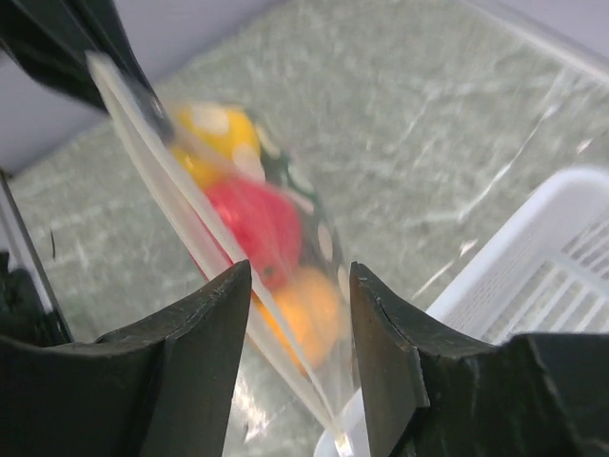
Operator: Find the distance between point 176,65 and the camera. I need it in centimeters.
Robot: In camera coordinates, point 176,65 has a depth of 61.7 cm.
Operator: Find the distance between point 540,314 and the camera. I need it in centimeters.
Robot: In camera coordinates, point 540,314 has a depth of 36.9 cm.
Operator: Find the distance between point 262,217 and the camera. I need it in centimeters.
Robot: In camera coordinates, point 262,217 has a depth of 23.7 cm.
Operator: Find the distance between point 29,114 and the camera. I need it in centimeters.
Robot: In camera coordinates, point 29,114 has a depth of 54.7 cm.
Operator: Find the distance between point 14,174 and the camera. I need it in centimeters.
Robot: In camera coordinates, point 14,174 has a depth of 59.1 cm.
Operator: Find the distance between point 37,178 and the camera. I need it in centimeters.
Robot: In camera coordinates, point 37,178 has a depth of 55.3 cm.
